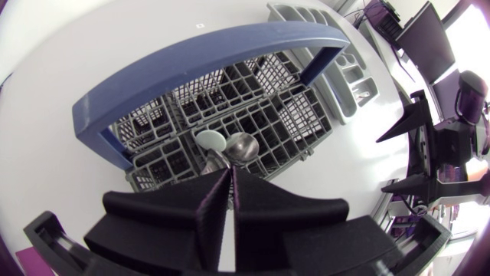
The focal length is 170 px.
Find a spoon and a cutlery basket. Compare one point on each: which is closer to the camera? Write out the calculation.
Spoon: pixel (241, 146), depth: about 13.6 cm
Cutlery basket: pixel (207, 54), depth: about 6.2 cm
Compare the depths: 6.2 < 13.6
Closer: cutlery basket
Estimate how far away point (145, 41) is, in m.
0.306
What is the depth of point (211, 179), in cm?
7.9
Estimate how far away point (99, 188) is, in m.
0.197
